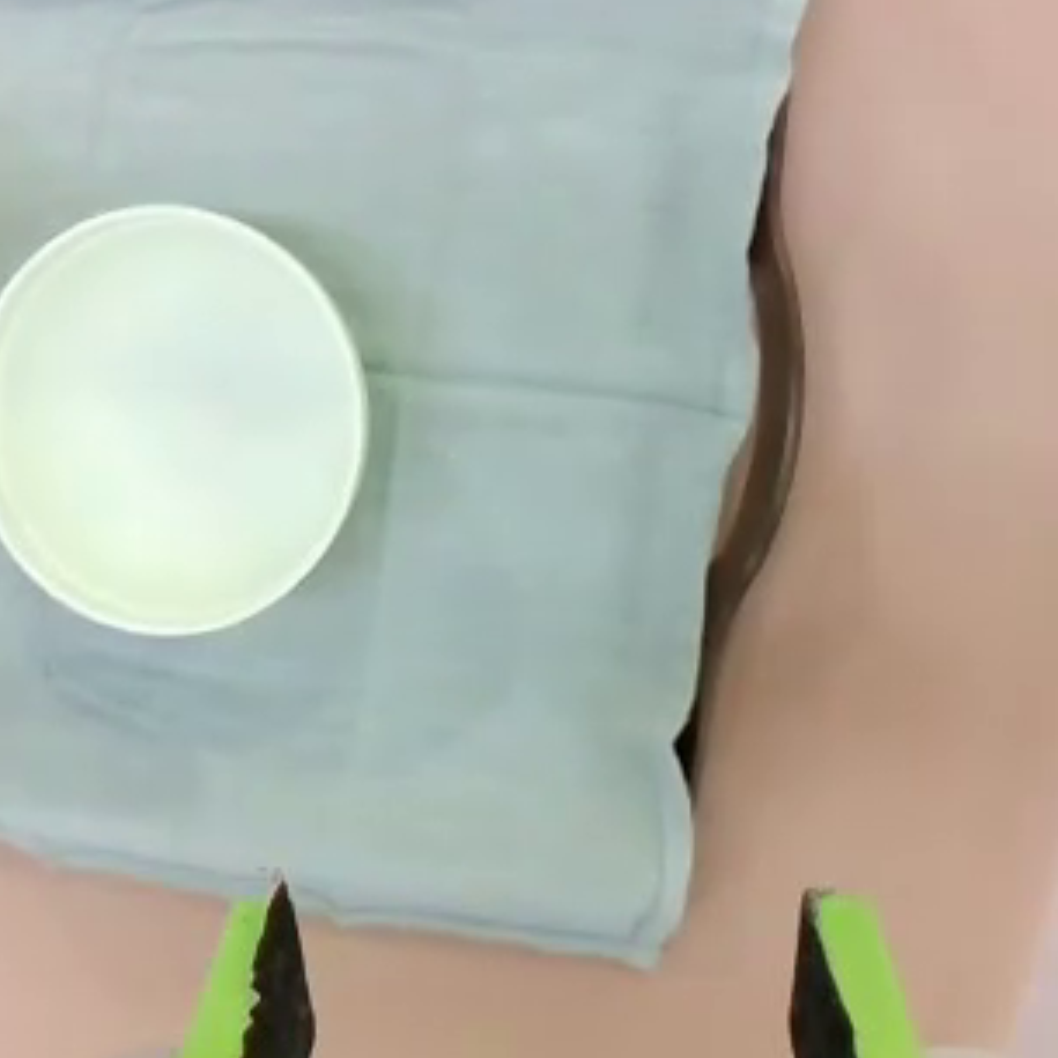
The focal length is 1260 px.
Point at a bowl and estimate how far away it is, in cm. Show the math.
Pixel: (164, 404)
Edge pixels: (166, 206), (166, 633)
Size in pixels = 633 - 206 = 427 px
Physical size ≈ 11.4 cm
Depth = focal length × physical size / size in pixels = 1260 × 11.4 / 427 = 33.6 cm
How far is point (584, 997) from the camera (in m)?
0.402
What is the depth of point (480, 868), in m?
0.374
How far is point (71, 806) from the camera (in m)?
0.387
